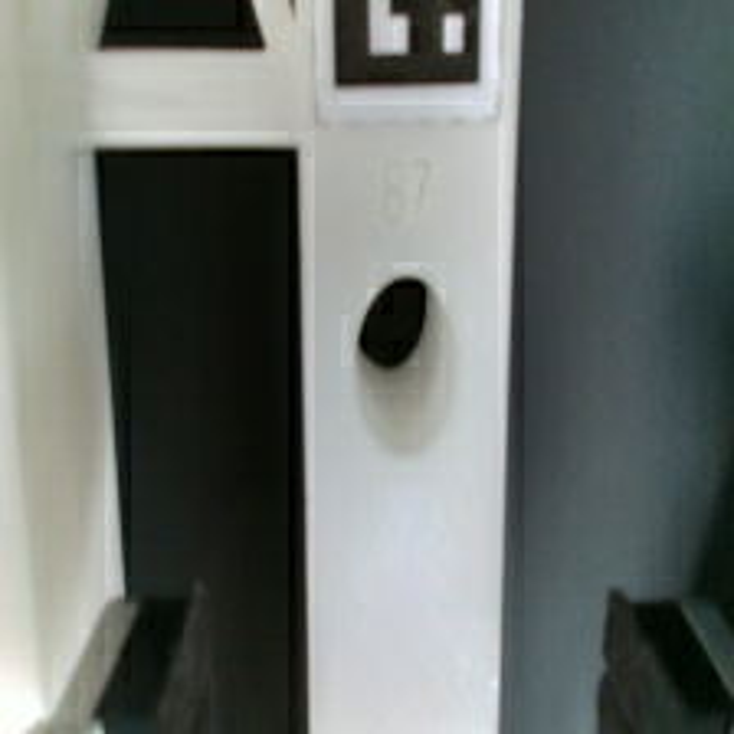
Camera distance of the point at 660,342?
About 109 millimeters
What distance separates the point at 260,162 from the camera?
About 100 millimeters
How distant is the point at 260,162 from the point at 286,670?
About 61 millimeters
